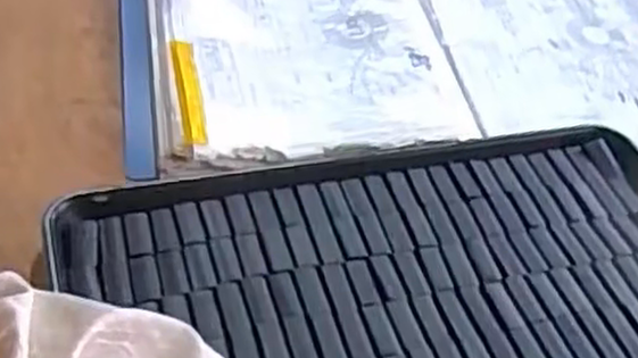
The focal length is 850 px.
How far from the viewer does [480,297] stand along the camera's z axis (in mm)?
494

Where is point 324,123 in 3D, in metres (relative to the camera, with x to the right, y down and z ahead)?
(0.004, -0.038, 0.578)

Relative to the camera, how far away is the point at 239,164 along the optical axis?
544 millimetres

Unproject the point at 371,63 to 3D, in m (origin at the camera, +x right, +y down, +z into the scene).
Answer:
(0.039, -0.087, 0.634)

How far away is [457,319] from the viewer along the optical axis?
1.579 ft

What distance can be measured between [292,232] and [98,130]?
6.42 inches

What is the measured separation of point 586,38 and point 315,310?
388 mm

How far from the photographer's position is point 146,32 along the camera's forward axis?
0.64m

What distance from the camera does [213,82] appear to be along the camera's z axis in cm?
59.5

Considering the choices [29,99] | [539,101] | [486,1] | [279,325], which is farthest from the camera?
[486,1]

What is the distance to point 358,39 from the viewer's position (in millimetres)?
656

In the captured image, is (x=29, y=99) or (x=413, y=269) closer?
(x=413, y=269)

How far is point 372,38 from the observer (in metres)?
0.66

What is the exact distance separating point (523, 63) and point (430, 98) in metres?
0.12

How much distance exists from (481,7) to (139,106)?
317 mm

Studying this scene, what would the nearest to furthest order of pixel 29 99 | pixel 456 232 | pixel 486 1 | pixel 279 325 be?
1. pixel 279 325
2. pixel 456 232
3. pixel 29 99
4. pixel 486 1

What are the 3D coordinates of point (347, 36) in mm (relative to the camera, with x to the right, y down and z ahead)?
(22, -111, 658)

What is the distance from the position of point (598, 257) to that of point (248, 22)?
312mm

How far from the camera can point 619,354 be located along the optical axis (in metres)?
0.48

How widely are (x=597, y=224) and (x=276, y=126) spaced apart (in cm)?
21.5

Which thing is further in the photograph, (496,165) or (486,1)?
(486,1)

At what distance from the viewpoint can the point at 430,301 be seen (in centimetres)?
48.6

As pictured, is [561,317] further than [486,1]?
No
